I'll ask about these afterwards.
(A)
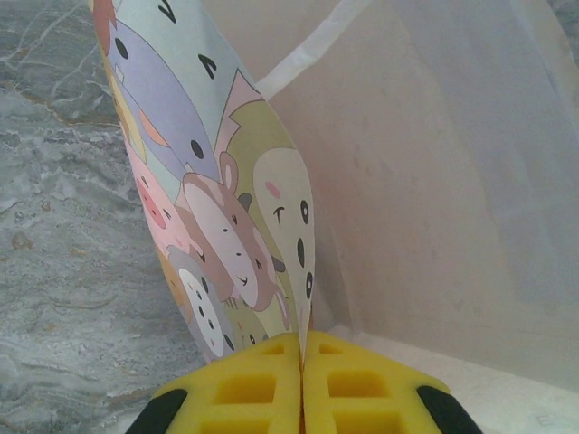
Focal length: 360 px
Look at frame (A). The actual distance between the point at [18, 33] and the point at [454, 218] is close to 39.7 cm.
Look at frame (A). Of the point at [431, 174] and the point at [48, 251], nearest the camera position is the point at [431, 174].
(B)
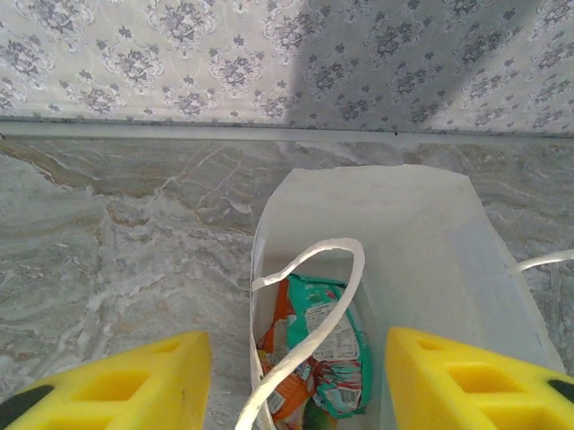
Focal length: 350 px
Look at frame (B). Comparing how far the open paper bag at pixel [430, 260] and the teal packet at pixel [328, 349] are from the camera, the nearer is the open paper bag.
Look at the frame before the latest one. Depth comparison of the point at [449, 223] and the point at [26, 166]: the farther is the point at [26, 166].
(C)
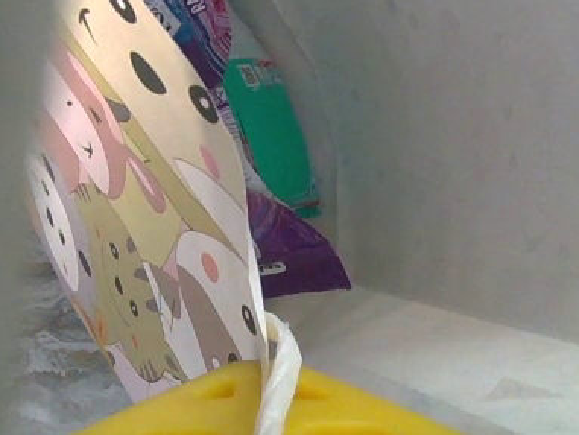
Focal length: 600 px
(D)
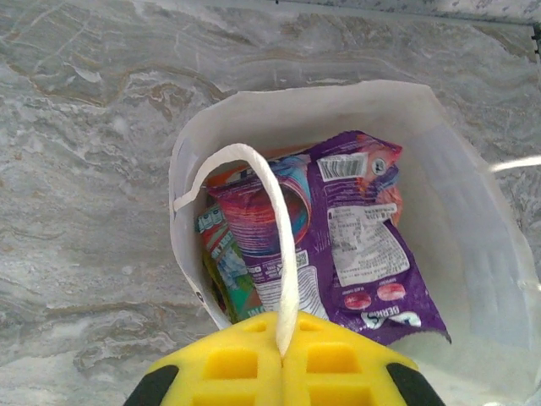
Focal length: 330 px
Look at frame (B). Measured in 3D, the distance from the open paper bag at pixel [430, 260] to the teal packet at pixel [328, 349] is 13.6 cm.
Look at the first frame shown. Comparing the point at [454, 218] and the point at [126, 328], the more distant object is the point at [126, 328].
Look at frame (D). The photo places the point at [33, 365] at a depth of 33.9 cm.
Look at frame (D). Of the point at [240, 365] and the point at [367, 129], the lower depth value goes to the point at [240, 365].
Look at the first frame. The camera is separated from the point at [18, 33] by 31.9 cm.
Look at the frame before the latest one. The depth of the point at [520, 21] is 18.3 cm.
